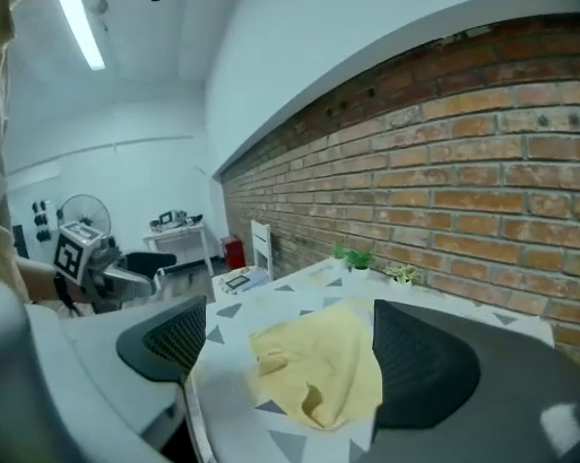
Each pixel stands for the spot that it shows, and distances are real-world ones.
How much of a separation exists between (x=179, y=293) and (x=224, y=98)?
7.130 feet

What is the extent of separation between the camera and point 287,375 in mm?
266

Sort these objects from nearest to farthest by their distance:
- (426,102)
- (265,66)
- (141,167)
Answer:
1. (426,102)
2. (265,66)
3. (141,167)

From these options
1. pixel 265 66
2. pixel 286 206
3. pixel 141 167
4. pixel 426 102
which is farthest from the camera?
pixel 141 167

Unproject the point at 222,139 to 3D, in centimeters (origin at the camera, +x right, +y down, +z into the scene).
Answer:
(-67.8, -90.7, 147.4)

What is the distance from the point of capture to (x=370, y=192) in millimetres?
533

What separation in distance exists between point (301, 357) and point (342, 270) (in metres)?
0.395

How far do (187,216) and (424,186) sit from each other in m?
2.736

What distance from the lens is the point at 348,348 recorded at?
1.012ft

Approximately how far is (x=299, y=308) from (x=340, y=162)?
53.3 cm

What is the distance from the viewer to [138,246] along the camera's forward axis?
1.980 metres

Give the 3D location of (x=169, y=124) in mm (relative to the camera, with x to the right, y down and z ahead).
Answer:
(-1831, -1574, 1935)

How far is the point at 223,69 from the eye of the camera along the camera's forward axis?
116.2 centimetres

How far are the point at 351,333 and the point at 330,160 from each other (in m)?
0.600

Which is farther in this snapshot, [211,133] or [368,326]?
[211,133]

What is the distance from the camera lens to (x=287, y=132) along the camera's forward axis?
32.94 inches

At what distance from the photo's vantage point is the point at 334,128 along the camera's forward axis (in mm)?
582

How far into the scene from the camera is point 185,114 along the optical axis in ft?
6.656

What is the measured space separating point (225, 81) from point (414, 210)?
69.33 inches

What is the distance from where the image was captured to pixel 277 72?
21.59 inches

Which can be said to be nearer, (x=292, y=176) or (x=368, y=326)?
(x=368, y=326)

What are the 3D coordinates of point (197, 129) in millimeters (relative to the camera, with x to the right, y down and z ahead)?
(-1456, -1575, 2175)

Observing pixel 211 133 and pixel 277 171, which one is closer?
pixel 277 171
